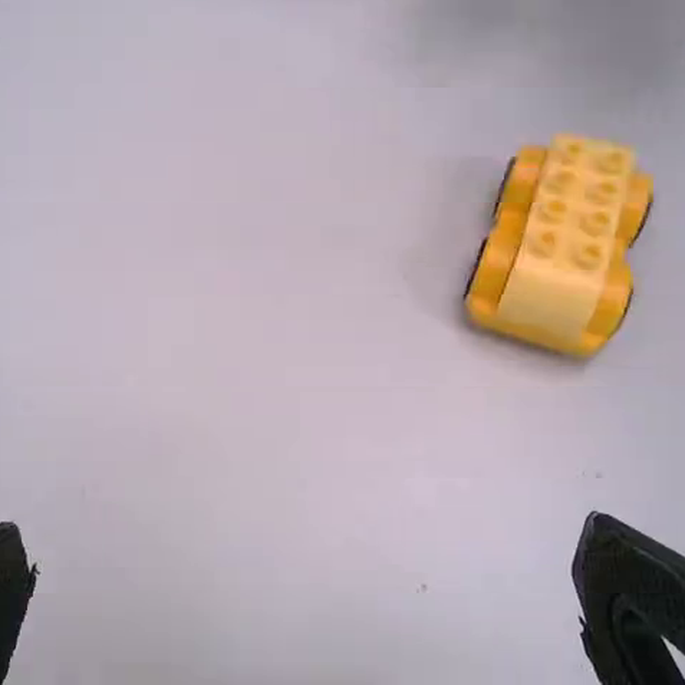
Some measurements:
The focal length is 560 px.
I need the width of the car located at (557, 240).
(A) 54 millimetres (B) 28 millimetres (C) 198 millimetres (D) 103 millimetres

(A) 54 millimetres

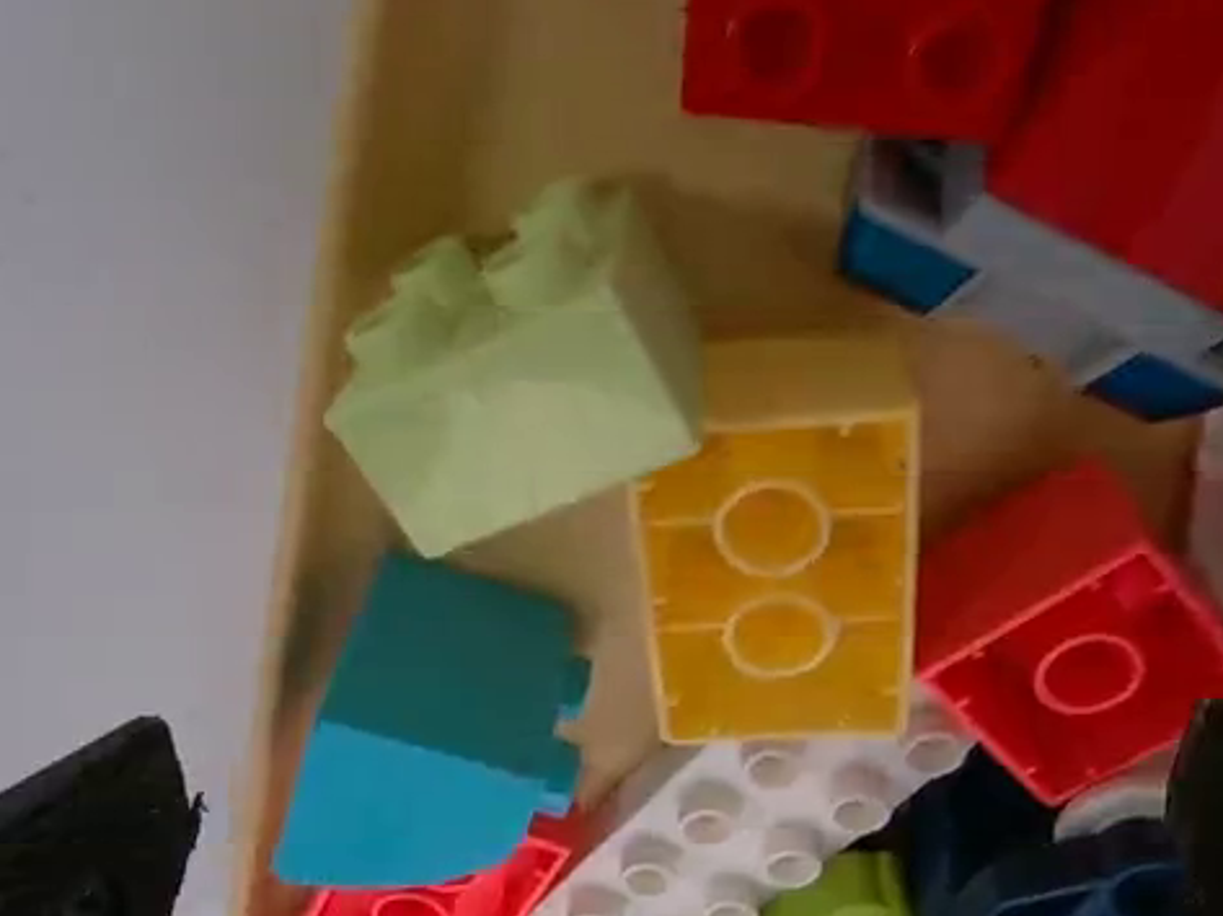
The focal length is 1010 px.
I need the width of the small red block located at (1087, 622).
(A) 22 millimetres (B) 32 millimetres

(B) 32 millimetres

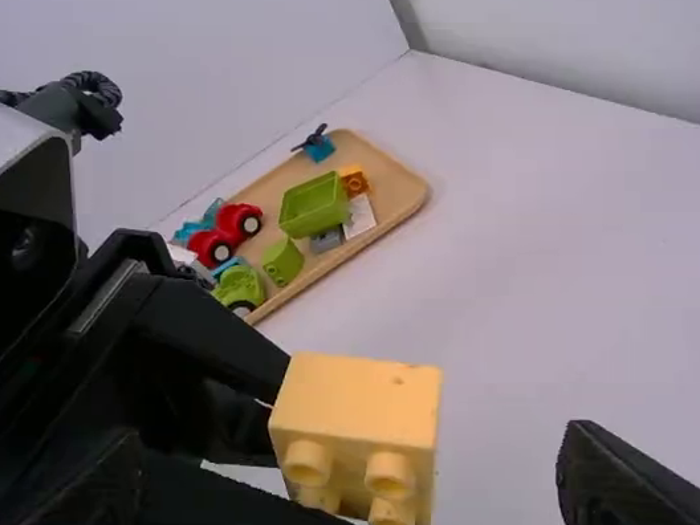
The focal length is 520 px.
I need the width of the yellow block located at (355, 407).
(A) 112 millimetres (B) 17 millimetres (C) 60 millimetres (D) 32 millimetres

(D) 32 millimetres

